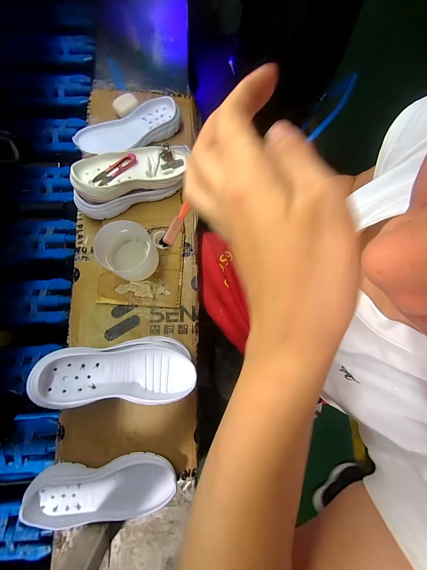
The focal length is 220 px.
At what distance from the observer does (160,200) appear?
1.561 ft

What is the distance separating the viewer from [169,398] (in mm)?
348

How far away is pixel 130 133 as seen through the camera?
0.50 m

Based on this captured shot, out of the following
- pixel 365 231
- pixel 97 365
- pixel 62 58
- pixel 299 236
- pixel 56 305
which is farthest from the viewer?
pixel 62 58

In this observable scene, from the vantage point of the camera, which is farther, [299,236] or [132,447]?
[132,447]

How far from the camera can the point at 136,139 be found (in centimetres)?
49.5

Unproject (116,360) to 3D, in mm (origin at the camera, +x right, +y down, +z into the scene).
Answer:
(-158, 123, 353)

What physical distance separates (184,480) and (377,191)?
0.53 meters

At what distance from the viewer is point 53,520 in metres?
0.34

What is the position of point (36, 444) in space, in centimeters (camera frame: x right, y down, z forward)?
(-33.8, 30.4, 41.5)

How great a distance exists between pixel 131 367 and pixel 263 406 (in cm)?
32.1

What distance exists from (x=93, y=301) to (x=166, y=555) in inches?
18.25

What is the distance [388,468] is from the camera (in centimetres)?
16.9

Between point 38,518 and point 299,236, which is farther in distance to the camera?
point 38,518

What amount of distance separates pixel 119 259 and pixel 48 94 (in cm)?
54.7

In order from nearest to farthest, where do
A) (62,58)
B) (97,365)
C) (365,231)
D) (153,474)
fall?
(365,231) → (97,365) → (153,474) → (62,58)

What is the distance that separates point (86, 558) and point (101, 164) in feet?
2.06

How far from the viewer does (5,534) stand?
15.47 inches

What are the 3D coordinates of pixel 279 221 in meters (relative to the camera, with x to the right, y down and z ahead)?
(0.025, -0.024, 0.083)

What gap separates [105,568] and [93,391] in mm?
307

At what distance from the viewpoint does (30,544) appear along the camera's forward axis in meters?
0.40

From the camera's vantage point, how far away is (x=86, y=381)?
325 mm

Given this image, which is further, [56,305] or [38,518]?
[56,305]
